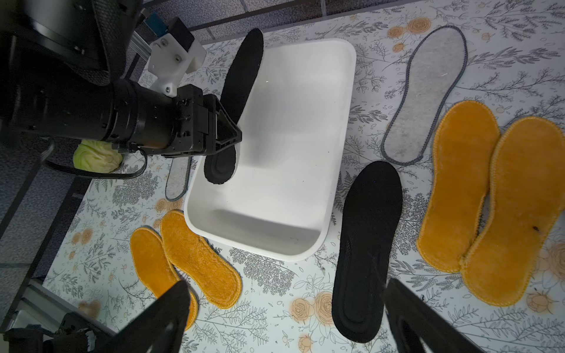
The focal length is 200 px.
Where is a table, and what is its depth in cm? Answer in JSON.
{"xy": [275, 293], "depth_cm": 31.2}
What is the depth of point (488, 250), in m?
0.235
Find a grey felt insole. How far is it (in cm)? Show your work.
Pixel: (427, 91)
Edges: (389, 161), (455, 26)
Apparent size = sqrt((455 - 389)**2 + (161 - 26)**2) = 150 px
True size ~ 26.4 cm
Distance = focal length * true size / apparent size = 200 * 26.4 / 150 = 35.2 cm
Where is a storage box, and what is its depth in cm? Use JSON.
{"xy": [290, 158], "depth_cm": 37.2}
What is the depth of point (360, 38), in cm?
41.5
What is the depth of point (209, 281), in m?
0.344
